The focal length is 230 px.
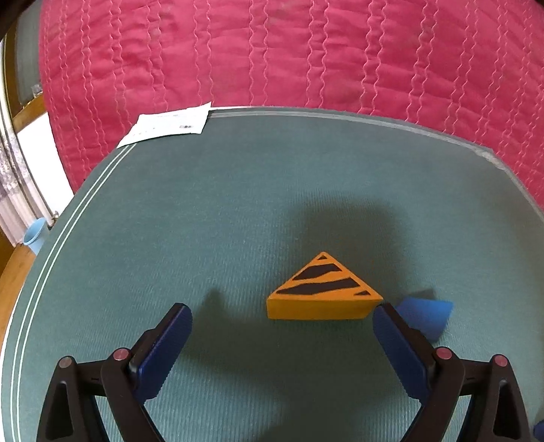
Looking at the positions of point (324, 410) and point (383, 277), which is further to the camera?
point (383, 277)

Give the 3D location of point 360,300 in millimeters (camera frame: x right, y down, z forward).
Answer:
(44, 39, 105)

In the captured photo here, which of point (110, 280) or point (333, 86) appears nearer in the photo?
point (110, 280)

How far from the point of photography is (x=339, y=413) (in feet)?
0.29

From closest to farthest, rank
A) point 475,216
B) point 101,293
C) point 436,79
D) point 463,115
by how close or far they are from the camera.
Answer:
point 101,293, point 475,216, point 436,79, point 463,115

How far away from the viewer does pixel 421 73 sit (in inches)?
12.01

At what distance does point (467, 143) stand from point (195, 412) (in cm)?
60.2

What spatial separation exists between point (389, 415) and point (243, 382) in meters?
0.09

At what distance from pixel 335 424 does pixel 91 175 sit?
376 mm

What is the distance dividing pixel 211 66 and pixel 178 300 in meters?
0.40

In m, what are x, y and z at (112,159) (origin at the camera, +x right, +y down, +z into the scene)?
(-0.234, -0.094, 0.274)

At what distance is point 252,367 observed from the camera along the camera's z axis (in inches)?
4.26

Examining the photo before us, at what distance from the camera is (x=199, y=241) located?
0.17 metres

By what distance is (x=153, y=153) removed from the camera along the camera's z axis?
275mm

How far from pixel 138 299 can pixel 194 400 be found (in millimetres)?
78

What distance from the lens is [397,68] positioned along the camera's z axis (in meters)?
0.31

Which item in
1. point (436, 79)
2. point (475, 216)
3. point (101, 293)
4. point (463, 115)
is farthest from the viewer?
point (463, 115)

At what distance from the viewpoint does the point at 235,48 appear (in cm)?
32.4

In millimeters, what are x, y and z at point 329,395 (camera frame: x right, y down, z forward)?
(30, 93, 95)

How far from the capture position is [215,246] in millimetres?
167

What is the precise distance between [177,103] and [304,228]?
38.7cm

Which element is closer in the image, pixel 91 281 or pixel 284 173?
pixel 91 281

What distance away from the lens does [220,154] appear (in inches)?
10.29
